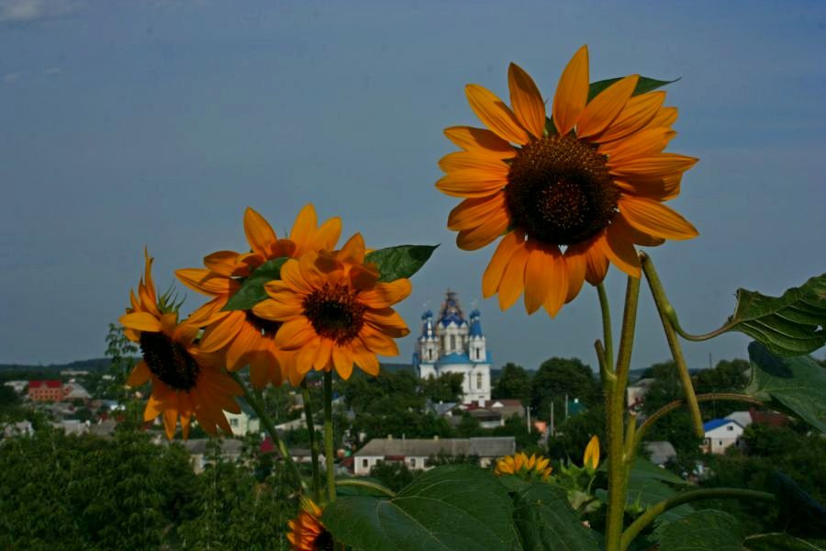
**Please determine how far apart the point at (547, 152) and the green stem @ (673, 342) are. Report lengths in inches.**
I'd say 6.3 in.

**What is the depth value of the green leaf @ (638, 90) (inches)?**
It's roughly 42.7 in from the lens.

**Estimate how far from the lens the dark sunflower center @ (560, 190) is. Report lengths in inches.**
I'd estimate 40.9 in.

